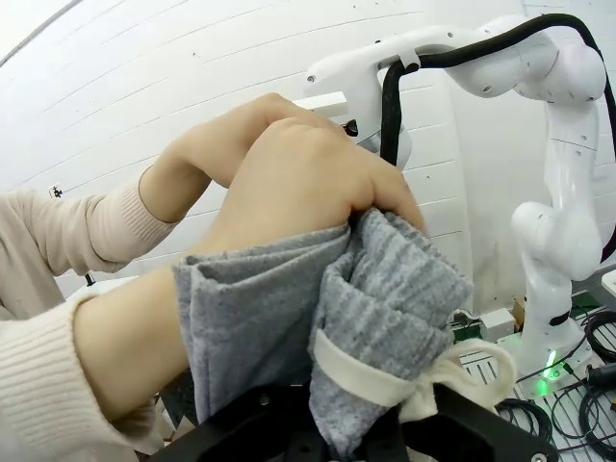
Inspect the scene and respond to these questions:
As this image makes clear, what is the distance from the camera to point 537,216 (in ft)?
1.922

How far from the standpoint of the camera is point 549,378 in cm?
61.1

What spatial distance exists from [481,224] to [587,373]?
3.928ft

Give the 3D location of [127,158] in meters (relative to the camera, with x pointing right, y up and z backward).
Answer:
(-1.006, 0.435, -1.751)

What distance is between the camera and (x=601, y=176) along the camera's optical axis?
146.0 centimetres

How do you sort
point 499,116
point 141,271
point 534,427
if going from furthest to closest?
point 141,271 → point 499,116 → point 534,427

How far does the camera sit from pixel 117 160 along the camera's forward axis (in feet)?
5.763

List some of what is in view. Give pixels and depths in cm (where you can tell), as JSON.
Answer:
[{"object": "pants", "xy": [385, 308]}, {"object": "drawstring", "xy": [385, 390], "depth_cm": 8.3}]

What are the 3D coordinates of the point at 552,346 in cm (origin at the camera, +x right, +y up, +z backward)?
(54.6, -24.6, -60.6)

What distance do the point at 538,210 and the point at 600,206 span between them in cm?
156.6

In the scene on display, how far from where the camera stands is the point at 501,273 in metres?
1.729

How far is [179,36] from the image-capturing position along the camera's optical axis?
152.9 cm

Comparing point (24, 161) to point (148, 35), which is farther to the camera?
point (24, 161)

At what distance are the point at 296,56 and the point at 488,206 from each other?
4.042 ft

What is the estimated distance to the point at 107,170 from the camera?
177.9 centimetres

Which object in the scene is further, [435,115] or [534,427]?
[435,115]

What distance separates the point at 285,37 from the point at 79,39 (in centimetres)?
124.9

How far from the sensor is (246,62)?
158.3 centimetres
